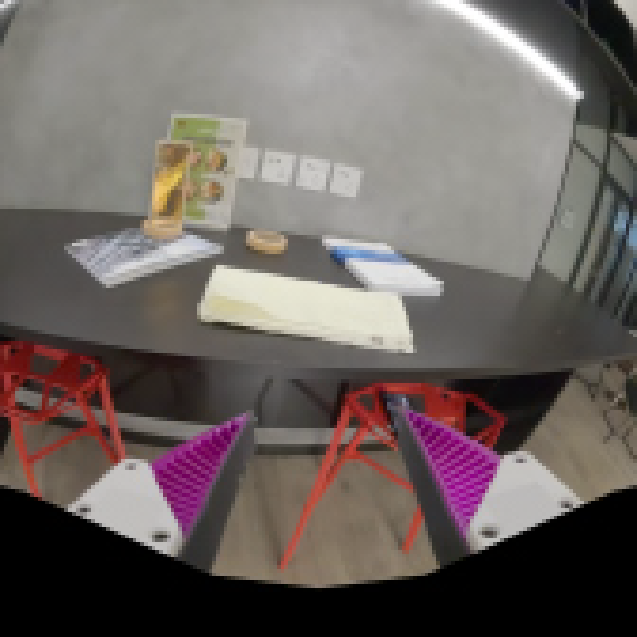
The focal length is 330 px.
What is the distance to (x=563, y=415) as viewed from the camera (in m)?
2.161

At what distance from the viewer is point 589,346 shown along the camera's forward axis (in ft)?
2.441

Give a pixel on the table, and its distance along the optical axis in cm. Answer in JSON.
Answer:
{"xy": [85, 274], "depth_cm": 49.6}

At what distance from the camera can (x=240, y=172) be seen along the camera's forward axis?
2.767ft

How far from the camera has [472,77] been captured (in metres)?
0.794

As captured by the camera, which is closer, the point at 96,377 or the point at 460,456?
the point at 460,456

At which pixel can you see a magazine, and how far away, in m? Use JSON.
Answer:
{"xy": [142, 252], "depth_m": 0.611}

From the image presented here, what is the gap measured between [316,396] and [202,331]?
977 mm

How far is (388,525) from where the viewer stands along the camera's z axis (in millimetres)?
1241

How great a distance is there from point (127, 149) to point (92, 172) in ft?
0.432

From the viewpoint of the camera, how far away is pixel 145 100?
0.670 metres

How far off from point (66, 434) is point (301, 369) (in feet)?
4.726

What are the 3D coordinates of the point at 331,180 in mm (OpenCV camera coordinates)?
(39, -401, 907)

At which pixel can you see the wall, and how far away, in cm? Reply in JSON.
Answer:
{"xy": [350, 73], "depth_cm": 75.0}

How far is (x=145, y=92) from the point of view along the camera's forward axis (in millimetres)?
658

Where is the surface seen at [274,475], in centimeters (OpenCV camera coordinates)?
(-19.4, 71.5, 137.3)

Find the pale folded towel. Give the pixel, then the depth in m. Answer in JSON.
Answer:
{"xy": [305, 309], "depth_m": 0.544}

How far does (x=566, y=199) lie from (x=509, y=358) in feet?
13.104

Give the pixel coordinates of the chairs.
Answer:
(47, 396)

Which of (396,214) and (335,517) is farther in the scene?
(335,517)

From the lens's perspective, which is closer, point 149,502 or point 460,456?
point 149,502

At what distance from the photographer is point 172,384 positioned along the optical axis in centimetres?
120.3
